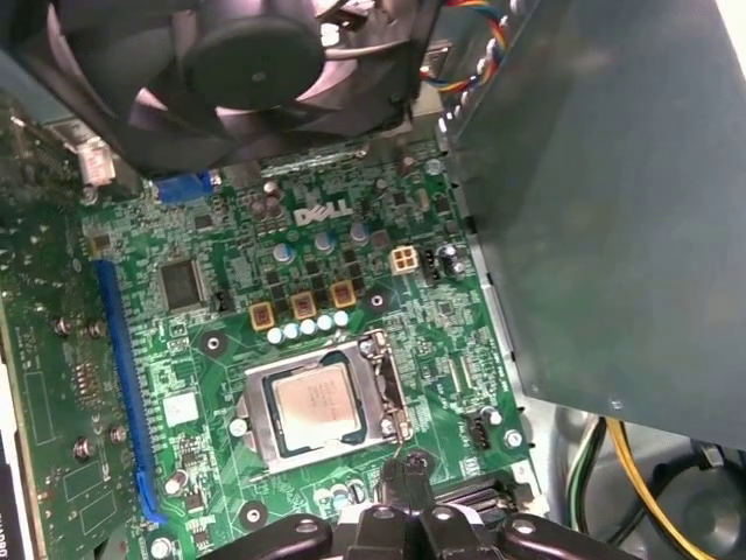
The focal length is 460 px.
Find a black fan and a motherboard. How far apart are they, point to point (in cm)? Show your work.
Black fan: at (188, 84), depth ≈ 11.7 cm
Motherboard: at (283, 323), depth ≈ 20.6 cm
Difference across the image ≈ 6.9 cm
Depth difference = 20.6 - 11.7 = 8.9 cm
Total distance = √(difference across the image² + depth difference²) = √(6.9² + 8.9²) = 11.3 cm
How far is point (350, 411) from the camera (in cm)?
19.8
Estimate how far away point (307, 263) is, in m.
0.21
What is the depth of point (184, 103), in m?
0.14
